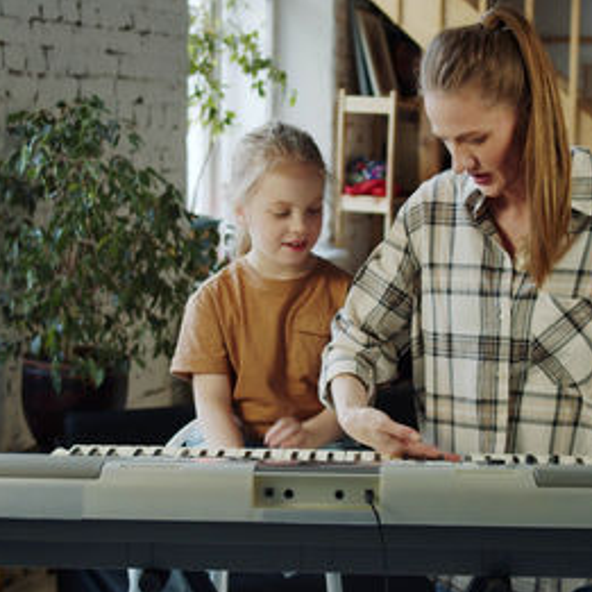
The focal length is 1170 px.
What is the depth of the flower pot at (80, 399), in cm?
302.9
